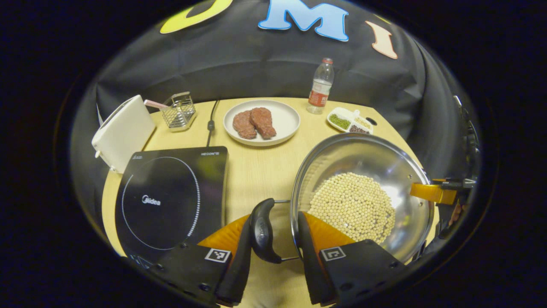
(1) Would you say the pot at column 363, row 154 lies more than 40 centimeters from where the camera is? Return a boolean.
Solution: False
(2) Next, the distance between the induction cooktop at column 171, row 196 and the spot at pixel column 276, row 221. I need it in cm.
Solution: 18.4
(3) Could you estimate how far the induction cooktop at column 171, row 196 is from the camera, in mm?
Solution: 169
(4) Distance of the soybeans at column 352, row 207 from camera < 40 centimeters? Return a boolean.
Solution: True
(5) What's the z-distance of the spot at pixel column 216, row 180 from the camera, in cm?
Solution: 20.3
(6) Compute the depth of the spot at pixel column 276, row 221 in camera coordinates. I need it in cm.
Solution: 20.5
